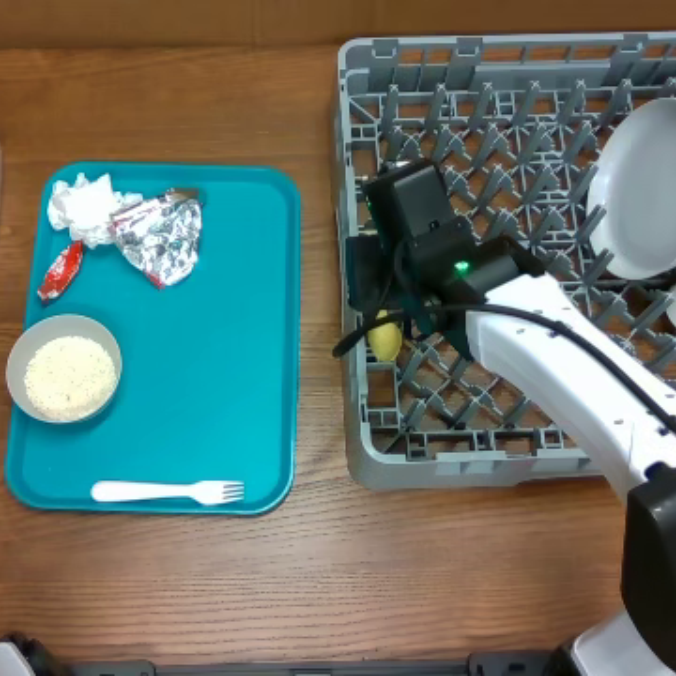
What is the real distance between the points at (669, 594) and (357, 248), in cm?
40.7
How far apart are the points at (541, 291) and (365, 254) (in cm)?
22.7
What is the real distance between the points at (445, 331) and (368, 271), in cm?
16.1
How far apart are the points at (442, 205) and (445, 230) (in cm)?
1.9
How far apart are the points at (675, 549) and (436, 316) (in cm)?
22.9
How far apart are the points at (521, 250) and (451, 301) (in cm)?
6.4
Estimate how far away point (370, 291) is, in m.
0.775
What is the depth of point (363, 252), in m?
0.768
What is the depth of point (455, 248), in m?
0.651
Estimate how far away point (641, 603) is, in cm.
48.3
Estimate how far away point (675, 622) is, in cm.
45.3
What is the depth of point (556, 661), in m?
0.721
